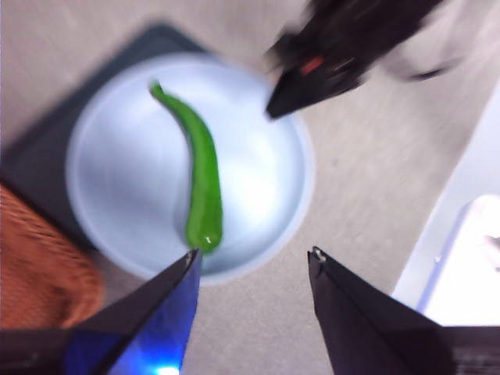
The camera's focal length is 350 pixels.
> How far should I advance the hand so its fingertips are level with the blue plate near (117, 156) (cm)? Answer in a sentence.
Measured along the approach axis, the fingertips are short of the blue plate near (117, 156) by 23.8 centimeters.
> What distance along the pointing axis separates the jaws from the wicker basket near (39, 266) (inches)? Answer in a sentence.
Along the gripper's pointing direction, the wicker basket near (39, 266) lies ahead of the fingertips by 6.8 inches.
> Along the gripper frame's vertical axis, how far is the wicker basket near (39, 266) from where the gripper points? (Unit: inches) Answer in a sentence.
In the gripper frame, the vertical correction needed to align with the wicker basket near (39, 266) is 4.5 inches down.
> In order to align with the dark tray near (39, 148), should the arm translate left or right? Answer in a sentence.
To bring the tool in line with the dark tray near (39, 148), nudge it left.
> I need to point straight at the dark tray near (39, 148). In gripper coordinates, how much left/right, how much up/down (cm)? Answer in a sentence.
Aligning the claw with the dark tray near (39, 148) in the tool frame takes 23.4 centimeters to the left and 2.4 centimeters down.
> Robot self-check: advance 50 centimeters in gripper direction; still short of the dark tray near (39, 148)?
no
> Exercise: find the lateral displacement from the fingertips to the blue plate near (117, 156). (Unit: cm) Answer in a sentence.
Taken left-right from the claw, the blue plate near (117, 156) is located 14.2 centimeters to the left.
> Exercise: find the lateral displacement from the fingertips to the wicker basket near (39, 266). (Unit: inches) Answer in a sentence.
The side offset from the fingertips to the wicker basket near (39, 266) works out to 8.0 inches to the left.
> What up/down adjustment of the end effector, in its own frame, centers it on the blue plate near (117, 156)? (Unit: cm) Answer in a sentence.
The up/down move of the end effector in its own frame that lines it up with the blue plate near (117, 156) is 2.6 centimeters down.
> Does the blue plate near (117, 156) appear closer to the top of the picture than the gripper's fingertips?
Yes.
